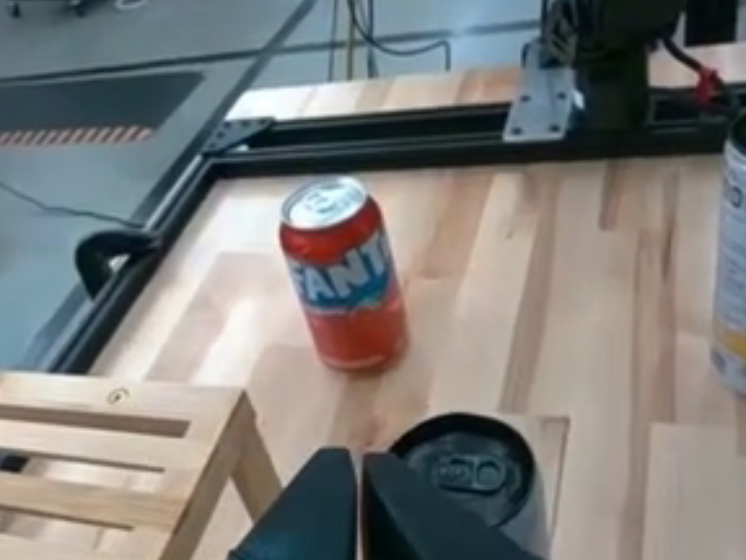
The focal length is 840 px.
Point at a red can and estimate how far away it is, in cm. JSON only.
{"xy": [332, 232], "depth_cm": 49.8}
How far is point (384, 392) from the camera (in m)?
0.553
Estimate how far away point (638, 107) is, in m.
0.661
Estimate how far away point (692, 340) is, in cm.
51.3
